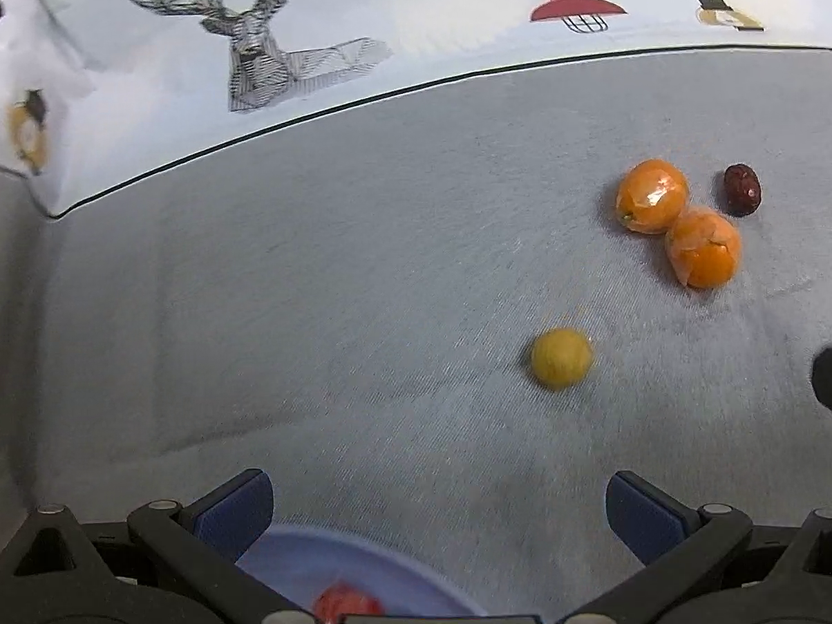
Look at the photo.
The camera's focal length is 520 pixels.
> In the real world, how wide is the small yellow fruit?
Roughly 1.2 inches.
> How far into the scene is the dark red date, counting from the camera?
Maybe 9.3 inches.
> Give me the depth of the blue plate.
It's 7.0 inches away.
